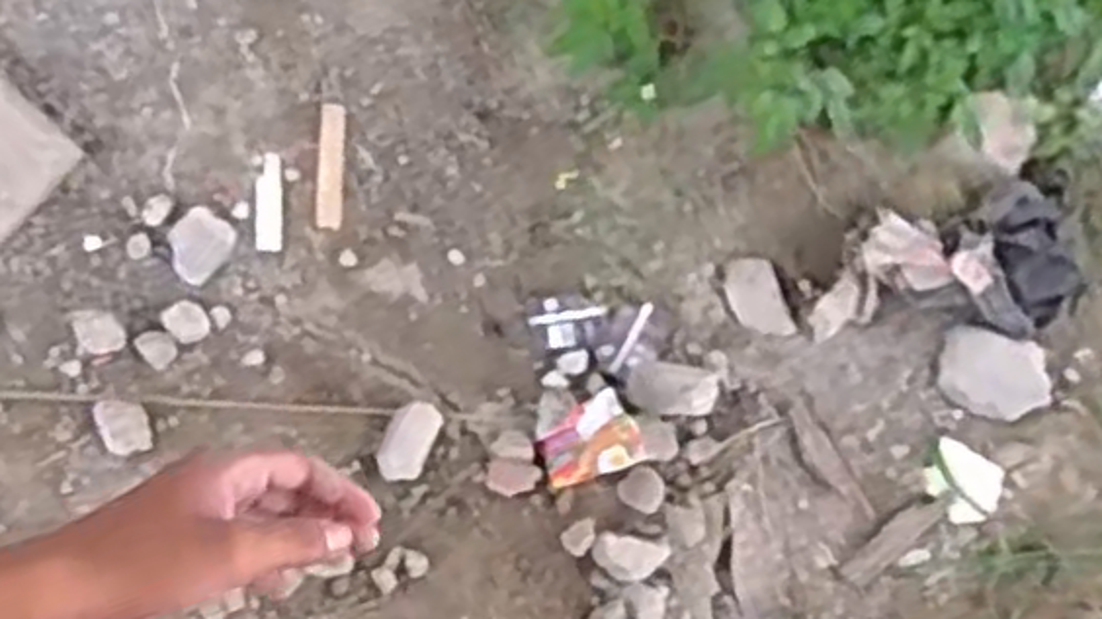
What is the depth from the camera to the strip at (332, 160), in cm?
163.1
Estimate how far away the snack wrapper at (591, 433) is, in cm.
154.7
